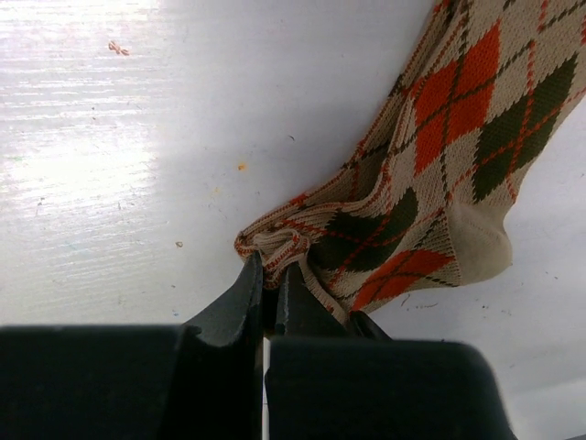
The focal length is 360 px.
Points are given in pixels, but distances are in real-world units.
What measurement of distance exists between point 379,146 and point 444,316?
0.12 meters

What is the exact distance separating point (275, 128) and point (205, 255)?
0.06m

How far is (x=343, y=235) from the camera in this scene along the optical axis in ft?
0.49

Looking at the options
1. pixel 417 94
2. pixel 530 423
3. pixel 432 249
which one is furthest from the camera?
pixel 530 423

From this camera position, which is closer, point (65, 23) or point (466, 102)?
point (65, 23)

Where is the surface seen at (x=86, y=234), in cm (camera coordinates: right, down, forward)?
(-8.2, 0.5, 14.2)

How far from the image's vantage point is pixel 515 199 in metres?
0.17

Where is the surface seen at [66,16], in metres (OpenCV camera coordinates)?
(-0.067, -0.061, 0.106)

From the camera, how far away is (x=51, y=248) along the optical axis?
0.14 m

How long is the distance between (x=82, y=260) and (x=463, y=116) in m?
0.16

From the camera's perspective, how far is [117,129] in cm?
12.4

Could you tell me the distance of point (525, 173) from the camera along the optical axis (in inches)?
6.21

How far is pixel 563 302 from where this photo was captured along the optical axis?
0.23 m

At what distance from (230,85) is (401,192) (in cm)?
7.5

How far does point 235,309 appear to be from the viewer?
0.09m

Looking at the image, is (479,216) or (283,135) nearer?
(283,135)

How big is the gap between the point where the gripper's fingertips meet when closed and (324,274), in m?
0.02

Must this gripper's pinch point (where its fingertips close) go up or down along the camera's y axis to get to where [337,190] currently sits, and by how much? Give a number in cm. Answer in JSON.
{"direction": "up", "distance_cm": 3.1}

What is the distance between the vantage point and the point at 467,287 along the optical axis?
20.1 cm

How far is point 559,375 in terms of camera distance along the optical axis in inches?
10.77

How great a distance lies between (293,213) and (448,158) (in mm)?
67

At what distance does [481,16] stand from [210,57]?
9.3 centimetres

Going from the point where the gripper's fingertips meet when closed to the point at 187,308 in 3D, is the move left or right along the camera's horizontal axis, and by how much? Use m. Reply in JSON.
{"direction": "left", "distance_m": 0.044}

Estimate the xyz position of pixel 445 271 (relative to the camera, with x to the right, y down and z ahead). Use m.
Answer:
(0.074, 0.024, 0.172)

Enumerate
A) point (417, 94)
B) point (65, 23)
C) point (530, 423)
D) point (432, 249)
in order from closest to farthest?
point (65, 23) < point (417, 94) < point (432, 249) < point (530, 423)

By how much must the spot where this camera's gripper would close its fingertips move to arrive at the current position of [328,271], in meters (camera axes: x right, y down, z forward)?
(0.022, 0.004, 0.008)

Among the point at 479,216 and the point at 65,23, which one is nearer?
the point at 65,23
